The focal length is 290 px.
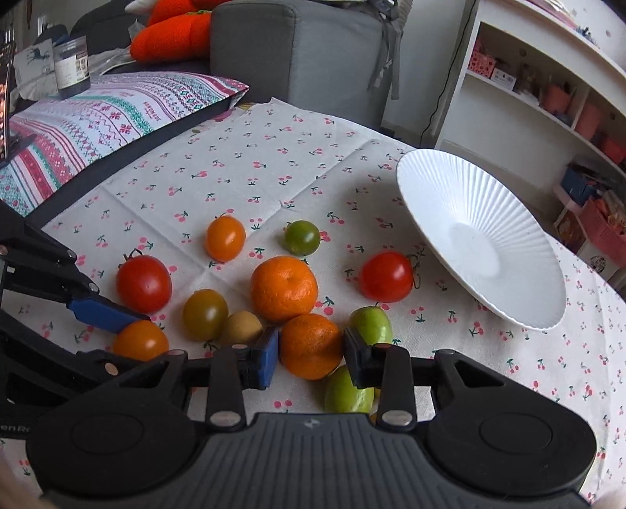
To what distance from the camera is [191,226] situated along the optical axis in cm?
23.2

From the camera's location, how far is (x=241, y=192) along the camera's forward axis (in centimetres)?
26.7

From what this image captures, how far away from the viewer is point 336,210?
0.265 meters

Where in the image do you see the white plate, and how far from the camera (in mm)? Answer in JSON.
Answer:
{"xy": [505, 251], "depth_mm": 253}

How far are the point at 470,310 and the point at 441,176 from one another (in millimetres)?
144

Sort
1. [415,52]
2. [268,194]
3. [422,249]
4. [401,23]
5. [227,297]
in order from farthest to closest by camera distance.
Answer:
[415,52] > [401,23] > [268,194] > [422,249] > [227,297]

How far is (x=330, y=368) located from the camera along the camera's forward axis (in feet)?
0.484

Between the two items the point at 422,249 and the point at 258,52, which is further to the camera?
the point at 258,52

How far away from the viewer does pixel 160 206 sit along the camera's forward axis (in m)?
0.243

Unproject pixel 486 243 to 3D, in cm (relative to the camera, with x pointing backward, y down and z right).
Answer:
(-25.8, -2.3, 17.8)

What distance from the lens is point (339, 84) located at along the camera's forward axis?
534mm

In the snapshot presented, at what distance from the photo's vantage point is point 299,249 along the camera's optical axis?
21.4 cm

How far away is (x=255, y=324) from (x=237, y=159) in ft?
0.727

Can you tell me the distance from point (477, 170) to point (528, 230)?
0.090m

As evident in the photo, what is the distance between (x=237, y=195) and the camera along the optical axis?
10.40 inches

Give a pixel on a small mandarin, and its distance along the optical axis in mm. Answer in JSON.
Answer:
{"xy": [311, 347], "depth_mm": 145}

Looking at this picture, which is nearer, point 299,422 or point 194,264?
point 299,422

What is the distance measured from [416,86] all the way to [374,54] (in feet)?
1.525

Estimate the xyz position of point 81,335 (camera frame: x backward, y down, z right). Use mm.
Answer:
(-152, 48, -159)
